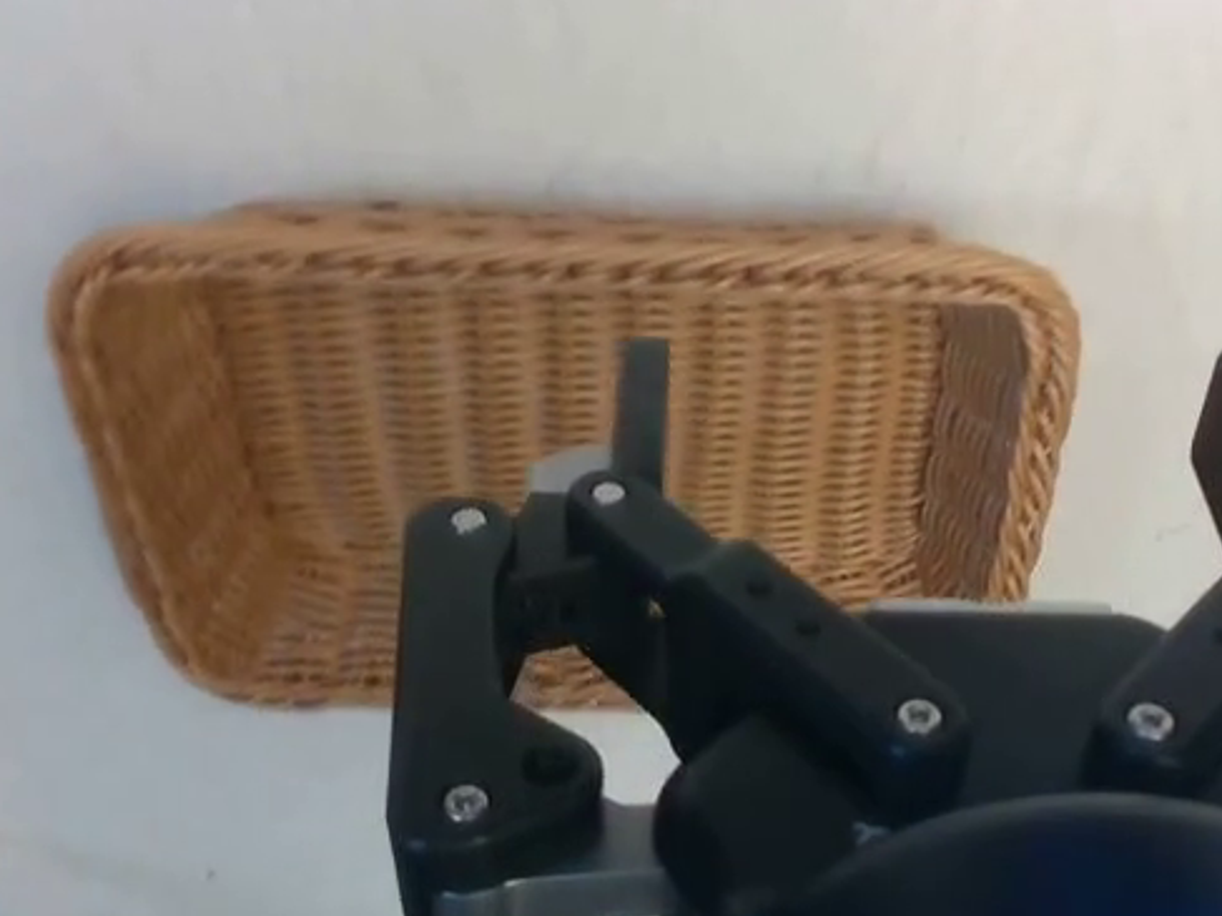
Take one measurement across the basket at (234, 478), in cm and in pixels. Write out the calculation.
Physical span ≈ 29.4 cm
Opposite edges: (89, 459), (1062, 440)
Span in pixels = √((1062 − 89)² + (459 − 440)²) = 973 px
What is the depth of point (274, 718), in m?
0.632
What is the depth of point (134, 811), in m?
0.669
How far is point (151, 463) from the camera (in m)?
0.479
